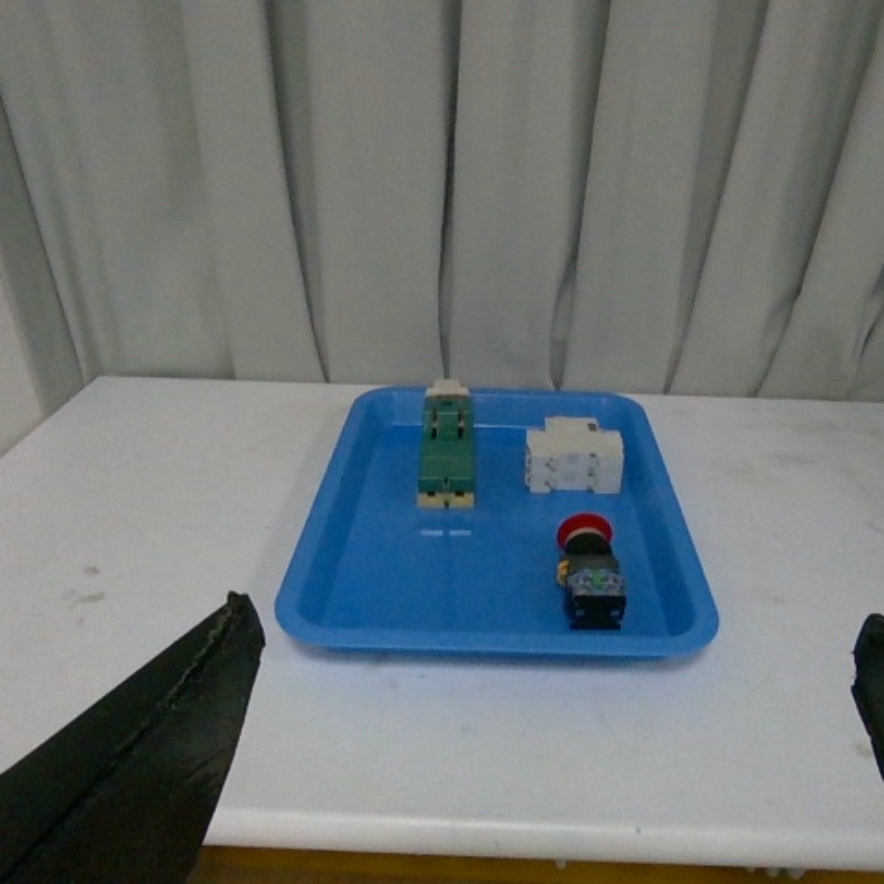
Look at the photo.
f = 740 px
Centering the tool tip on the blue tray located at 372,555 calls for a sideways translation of 3 inches to the left.
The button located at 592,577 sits 14 inches from the gripper's fingertips.
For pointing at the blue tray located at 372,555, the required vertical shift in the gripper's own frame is down.
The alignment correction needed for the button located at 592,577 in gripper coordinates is 2 inches to the right and 9 inches down.
